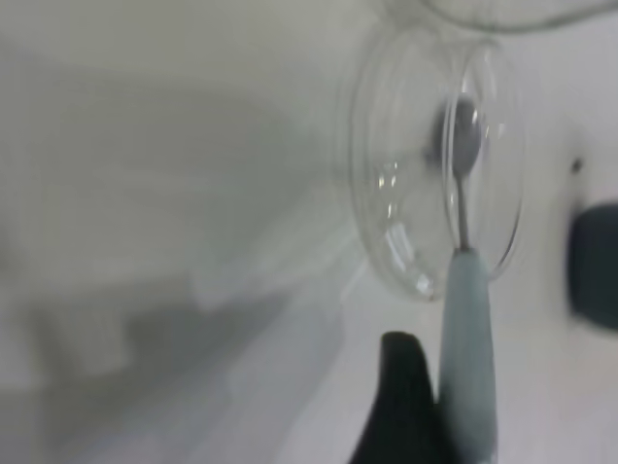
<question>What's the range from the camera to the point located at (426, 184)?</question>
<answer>21.6 cm</answer>
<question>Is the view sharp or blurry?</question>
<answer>Blurry</answer>
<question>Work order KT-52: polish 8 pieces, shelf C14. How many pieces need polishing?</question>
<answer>8 pieces</answer>
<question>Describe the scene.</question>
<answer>A blurry view shows a clear round dish on a pale surface, with a spoon resting in it, its grey-green handle sticking out. Part of another clear rim shows at the top, and a dark object sits at the right edge. A black gripper part reaches in from the bottom.</answer>
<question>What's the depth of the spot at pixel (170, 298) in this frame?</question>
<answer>12.0 cm</answer>
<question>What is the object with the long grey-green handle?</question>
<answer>A spoon</answer>
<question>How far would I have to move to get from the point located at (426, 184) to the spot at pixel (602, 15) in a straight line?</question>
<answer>37.6 cm</answer>
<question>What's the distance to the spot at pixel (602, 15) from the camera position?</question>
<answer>49.2 cm</answer>
